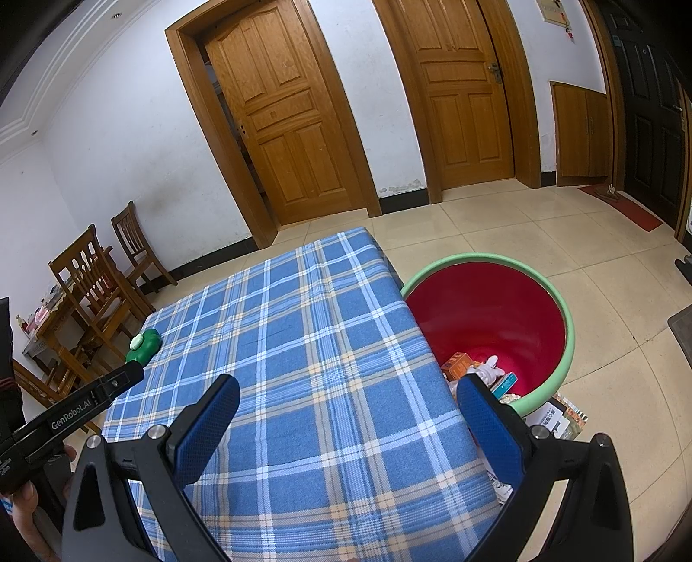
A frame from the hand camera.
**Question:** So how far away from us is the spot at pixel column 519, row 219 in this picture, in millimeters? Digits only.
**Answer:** 1322

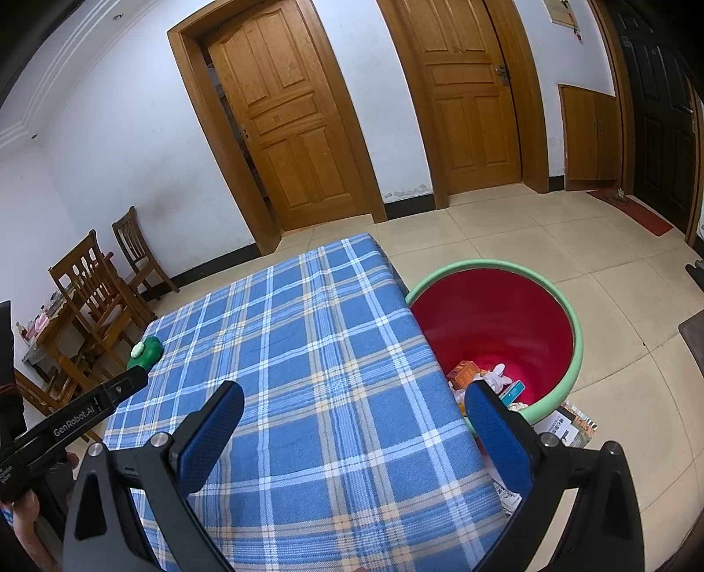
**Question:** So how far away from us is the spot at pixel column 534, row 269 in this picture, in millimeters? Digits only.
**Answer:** 1047

